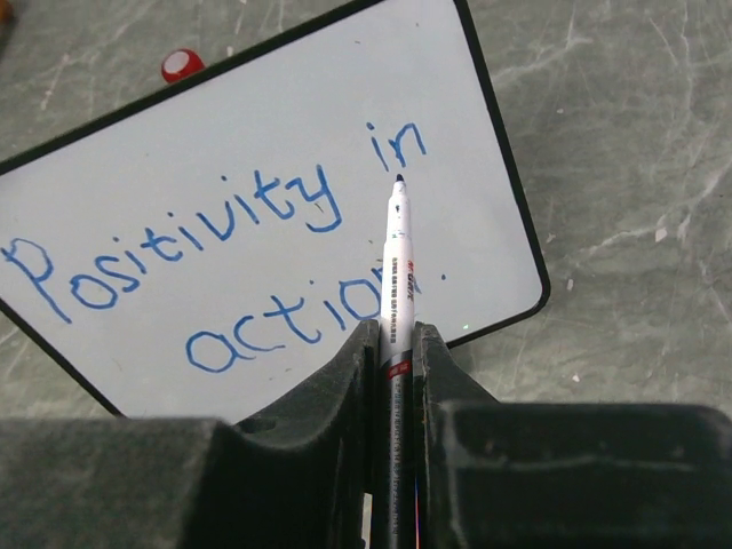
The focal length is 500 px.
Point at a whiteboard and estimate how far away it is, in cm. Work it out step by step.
Position in the image: (170, 239)
Edges: (7, 313), (506, 137)
Size in the image = √((506 − 7)² + (313 − 137)²) = 529 px
Physical size ≈ 29.9 cm
Depth = focal length × physical size / size in the image = 500 × 29.9 / 529 = 28.3 cm
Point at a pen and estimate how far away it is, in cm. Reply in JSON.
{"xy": [392, 498], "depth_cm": 10.5}
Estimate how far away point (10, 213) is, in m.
0.25
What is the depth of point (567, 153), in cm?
39.8
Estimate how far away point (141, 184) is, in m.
0.26
